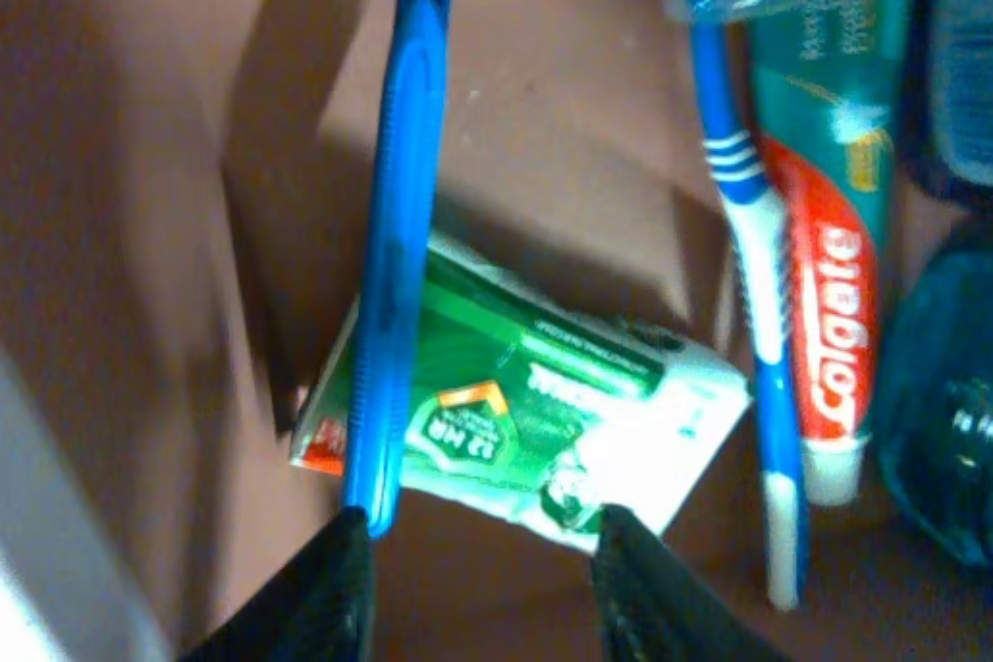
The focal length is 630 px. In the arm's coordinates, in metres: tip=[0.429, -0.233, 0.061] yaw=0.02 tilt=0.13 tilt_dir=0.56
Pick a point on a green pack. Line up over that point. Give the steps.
Green pack: pixel (575, 412)
Spot straight below the gripper: (468, 425)
Offset right in the picture ≈ 0.021 m
Offset up in the picture ≈ 0.002 m
Picture right, in the arm's axes = (cos(yaw), sin(yaw)) = (cos(0.02), sin(0.02)) = (1.000, 0.020)
Picture up, in the arm's axes = (-sin(yaw), cos(yaw)) = (-0.020, 1.000)
Move = offset right × picture right + offset up × picture up = 0.021 × (1.000, 0.020) + 0.002 × (-0.020, 1.000) = (0.021, 0.002) m
Goal = tip + move = (0.429, -0.233) + (0.021, 0.002) = (0.450, -0.231) m
Distance to move = √(0.021² + 0.002²) = 0.021 m
Lined up to begin with (within 0.02 m)? 0.021 ≥ 0.02, so no
